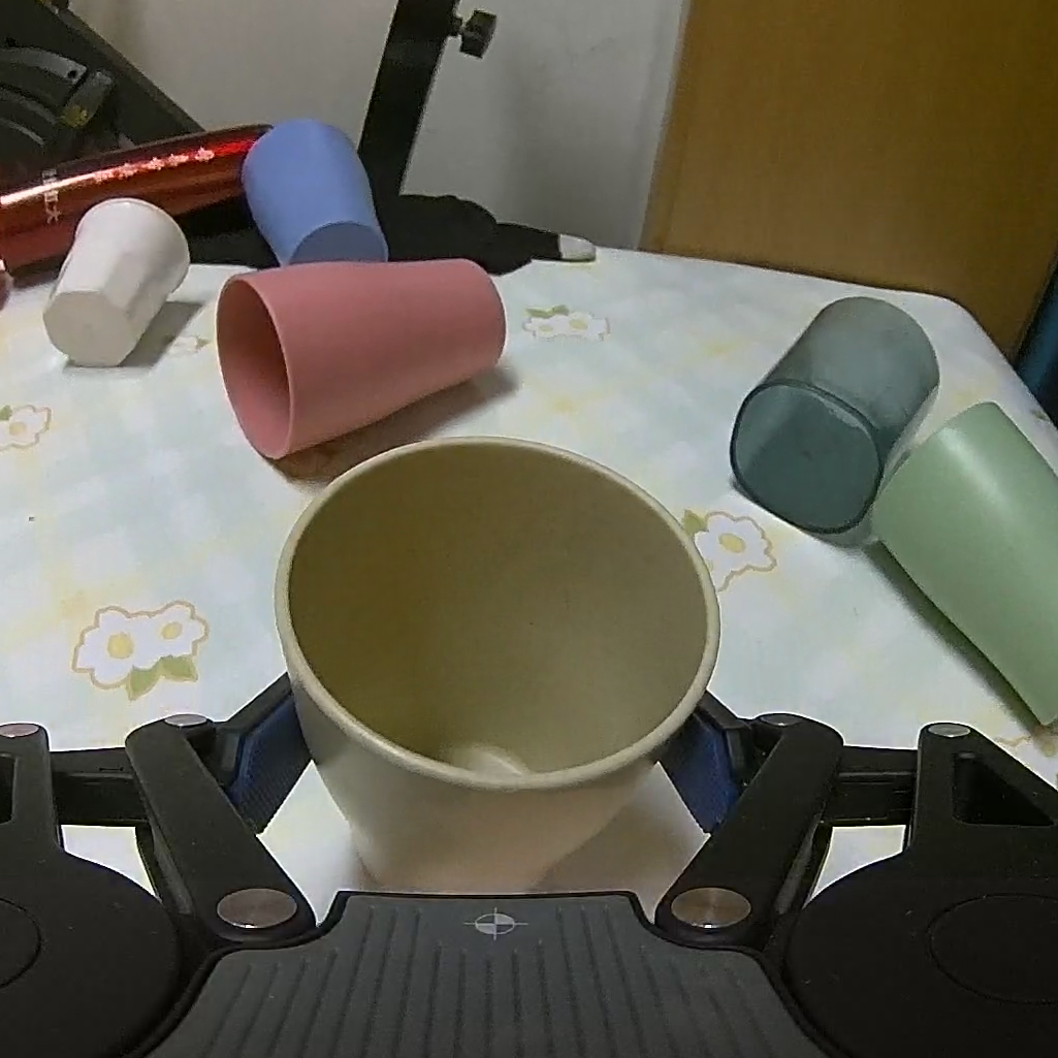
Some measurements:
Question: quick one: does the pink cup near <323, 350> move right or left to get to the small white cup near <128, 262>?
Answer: Left.

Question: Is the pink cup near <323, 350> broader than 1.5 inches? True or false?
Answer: True.

